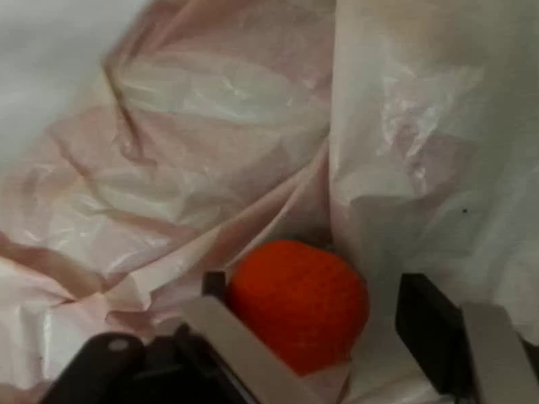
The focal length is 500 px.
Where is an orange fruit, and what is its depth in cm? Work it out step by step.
Location: (299, 303)
Opposite edges: (251, 252), (352, 347)
Apparent size = √((352 - 251)² + (347 - 252)²) = 139 px
True size ≈ 4.1 cm
Depth = focal length × true size / apparent size = 500 × 4.1 / 139 = 14.7 cm
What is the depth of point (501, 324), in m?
0.119
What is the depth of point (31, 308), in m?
0.182
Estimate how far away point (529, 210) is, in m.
0.160
